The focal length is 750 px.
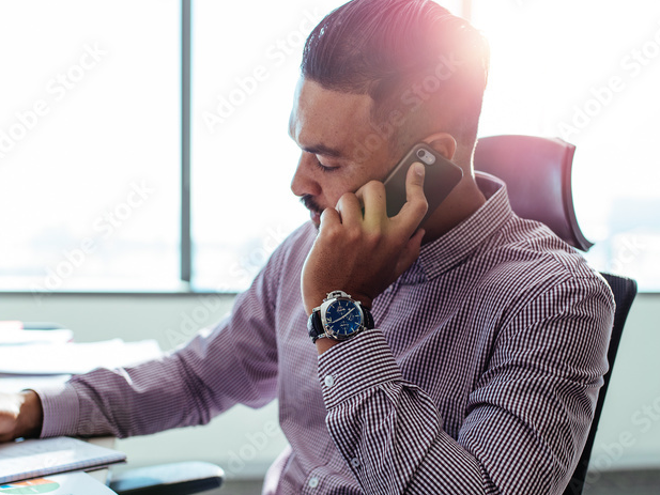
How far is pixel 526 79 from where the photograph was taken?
3.22 meters

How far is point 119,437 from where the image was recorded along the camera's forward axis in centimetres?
117

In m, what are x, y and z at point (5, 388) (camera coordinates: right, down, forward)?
(-0.56, 0.24, 1.28)

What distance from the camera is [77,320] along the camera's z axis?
2.84 meters

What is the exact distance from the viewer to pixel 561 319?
889 mm

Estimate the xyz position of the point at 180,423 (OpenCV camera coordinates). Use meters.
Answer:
(-0.26, 0.30, 1.27)

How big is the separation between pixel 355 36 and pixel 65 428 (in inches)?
27.5

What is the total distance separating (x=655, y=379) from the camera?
10.2 feet

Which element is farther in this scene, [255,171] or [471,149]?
[255,171]

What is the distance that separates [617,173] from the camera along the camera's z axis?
10.9 feet

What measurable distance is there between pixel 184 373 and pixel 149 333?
166 cm

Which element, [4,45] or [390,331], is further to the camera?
[4,45]

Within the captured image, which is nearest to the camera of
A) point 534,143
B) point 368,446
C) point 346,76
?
point 368,446

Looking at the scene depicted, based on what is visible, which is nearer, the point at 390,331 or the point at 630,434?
the point at 390,331

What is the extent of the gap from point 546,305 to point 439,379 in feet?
0.58

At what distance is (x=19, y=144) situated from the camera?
291 centimetres

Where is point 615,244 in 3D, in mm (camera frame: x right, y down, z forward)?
(1278, -13, 3377)

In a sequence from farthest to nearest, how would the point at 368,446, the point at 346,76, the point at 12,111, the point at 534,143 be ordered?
the point at 12,111 → the point at 534,143 → the point at 346,76 → the point at 368,446

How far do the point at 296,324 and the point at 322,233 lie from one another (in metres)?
0.27

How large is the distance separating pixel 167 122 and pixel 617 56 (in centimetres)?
192

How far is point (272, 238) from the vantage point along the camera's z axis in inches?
122

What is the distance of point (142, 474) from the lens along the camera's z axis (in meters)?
1.09

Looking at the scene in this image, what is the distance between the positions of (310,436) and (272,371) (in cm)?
25
